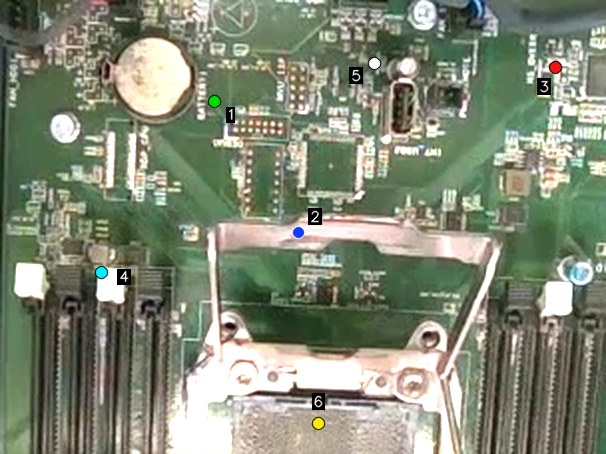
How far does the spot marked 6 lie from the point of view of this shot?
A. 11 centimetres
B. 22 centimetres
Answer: B
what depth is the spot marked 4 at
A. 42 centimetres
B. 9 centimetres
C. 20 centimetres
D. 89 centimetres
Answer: C
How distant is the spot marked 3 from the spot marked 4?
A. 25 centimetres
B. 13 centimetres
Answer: B
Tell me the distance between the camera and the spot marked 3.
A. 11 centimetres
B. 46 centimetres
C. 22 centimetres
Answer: C
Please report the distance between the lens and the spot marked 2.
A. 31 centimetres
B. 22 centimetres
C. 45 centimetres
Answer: B
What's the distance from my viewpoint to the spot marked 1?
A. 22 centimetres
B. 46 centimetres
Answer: A
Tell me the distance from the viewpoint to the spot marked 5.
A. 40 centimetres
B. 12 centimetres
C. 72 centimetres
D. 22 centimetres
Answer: D
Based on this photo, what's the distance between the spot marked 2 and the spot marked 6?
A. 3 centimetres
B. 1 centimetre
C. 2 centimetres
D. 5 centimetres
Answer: D
